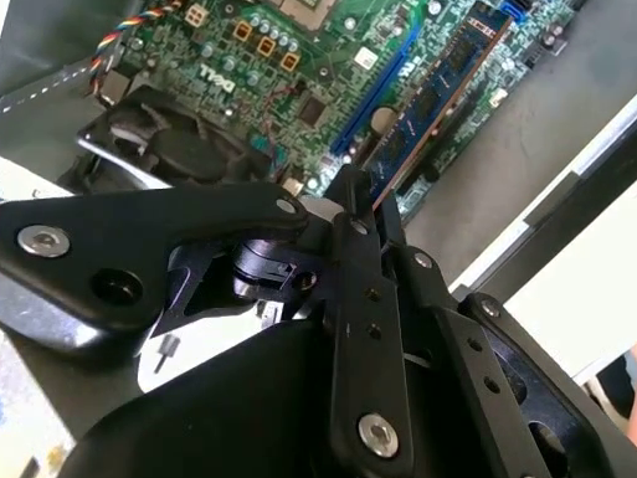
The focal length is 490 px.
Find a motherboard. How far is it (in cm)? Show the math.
Location: (364, 44)
Endpoints: (131, 68), (532, 68)
Size in the image = 532 - 131 = 401 px
True size ≈ 28.1 cm
Distance from the camera = focal length * true size / size in the image = 490 * 28.1 / 401 = 34.3 cm
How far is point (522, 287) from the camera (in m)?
0.246
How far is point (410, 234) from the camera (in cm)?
38.9
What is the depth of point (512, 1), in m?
0.316
